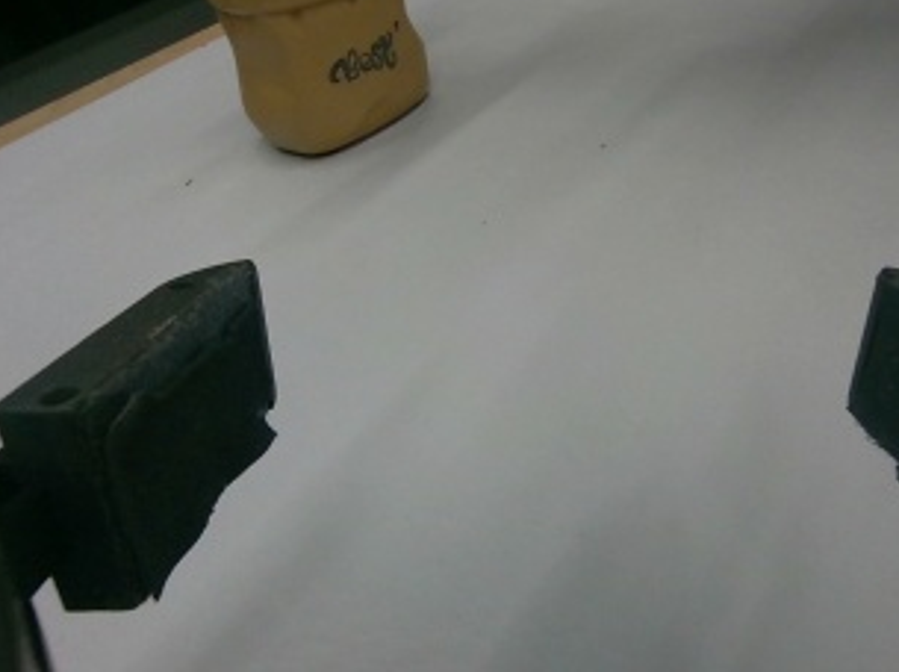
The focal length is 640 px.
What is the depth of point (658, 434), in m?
0.153
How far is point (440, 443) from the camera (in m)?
0.161
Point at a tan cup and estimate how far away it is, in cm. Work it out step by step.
Pixel: (325, 45)
Edges: (240, 67), (405, 11)
Size in pixels = sqrt((405 - 240)^2 + (67 - 11)^2) = 174 px
Physical size ≈ 7.1 cm
Depth = focal length * physical size / size in pixels = 640 * 7.1 / 174 = 26.1 cm
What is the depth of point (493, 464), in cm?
15.5
